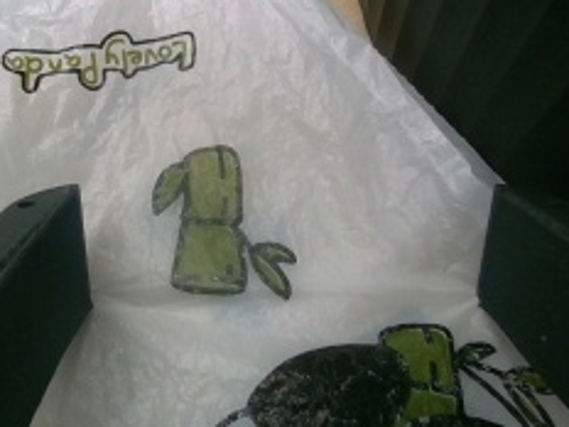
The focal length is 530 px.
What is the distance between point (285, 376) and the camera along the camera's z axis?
98mm

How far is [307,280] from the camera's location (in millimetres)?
105

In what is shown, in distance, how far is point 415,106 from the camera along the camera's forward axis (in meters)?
0.114

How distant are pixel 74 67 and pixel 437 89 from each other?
80 millimetres

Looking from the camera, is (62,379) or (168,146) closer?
(62,379)

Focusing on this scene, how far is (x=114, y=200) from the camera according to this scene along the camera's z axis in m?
0.104

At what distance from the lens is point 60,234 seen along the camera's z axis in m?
0.081

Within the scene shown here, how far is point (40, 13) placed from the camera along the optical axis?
118mm

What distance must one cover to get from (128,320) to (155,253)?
0.056ft

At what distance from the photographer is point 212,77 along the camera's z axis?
117mm

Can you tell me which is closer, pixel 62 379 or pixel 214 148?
pixel 62 379

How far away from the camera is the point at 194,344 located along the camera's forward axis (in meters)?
0.098

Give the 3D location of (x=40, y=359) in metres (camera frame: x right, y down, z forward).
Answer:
(-0.035, 0.021, 0.075)

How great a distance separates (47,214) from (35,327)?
0.68 inches

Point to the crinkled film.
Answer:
(229,136)

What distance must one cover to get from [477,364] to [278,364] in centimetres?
3.3

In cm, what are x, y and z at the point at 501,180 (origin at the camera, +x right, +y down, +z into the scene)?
(4.2, -0.7, 10.6)
